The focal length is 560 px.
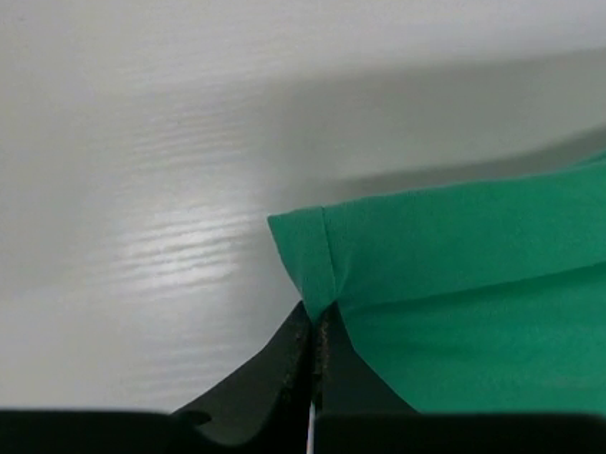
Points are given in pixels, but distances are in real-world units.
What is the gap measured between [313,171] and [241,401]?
0.15 metres

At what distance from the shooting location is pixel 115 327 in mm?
223

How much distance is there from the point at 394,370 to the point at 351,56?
120 millimetres

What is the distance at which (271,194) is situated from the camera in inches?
8.70

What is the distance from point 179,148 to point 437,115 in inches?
3.97

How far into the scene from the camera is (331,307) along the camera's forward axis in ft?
0.46

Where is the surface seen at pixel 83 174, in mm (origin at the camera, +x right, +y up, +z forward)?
(-83, 20, 221)

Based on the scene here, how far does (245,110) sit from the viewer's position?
22.0 cm

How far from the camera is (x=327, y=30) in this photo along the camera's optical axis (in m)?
0.22

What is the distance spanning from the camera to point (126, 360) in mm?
224

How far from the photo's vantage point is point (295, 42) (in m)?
0.22

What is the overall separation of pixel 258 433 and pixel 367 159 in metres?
0.17

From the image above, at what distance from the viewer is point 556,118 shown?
0.22m

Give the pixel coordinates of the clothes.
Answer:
(325, 264)

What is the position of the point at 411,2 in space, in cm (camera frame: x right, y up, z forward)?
(4.2, 8.7, 21.8)
